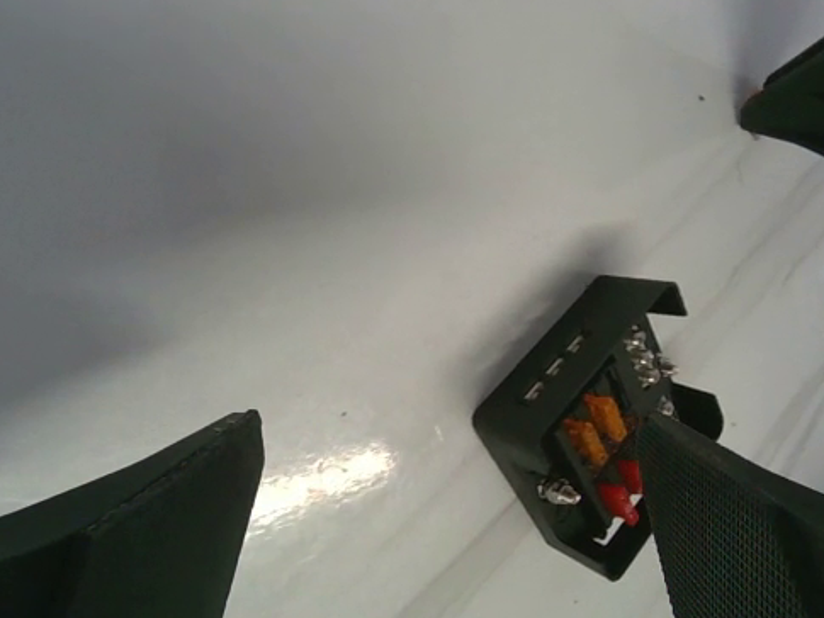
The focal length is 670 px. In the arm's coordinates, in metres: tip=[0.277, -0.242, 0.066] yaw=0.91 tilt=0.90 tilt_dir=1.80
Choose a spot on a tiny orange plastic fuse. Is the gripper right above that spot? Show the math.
Tiny orange plastic fuse: pixel (581, 432)
Spot straight below the gripper: (305, 369)
Offset right in the picture: about 0.087 m
Offset up in the picture: about -0.030 m
Picture right, in the arm's axes = (cos(yaw), sin(yaw)) = (cos(0.91), sin(0.91)) = (0.614, 0.790)
Picture up, in the arm's axes = (-sin(yaw), cos(yaw)) = (-0.790, 0.614)
Move = offset right * picture right + offset up * picture up = 0.087 * (0.614, 0.790) + (-0.030) * (-0.790, 0.614) = (0.077, 0.050) m
New position = tip + move = (0.277, -0.242) + (0.077, 0.050) = (0.354, -0.192) m
Length of the move = sqrt(0.077^2 + 0.050^2) = 0.092 m
Lined up (within 0.02 m)? 0.092 >= 0.02, so no
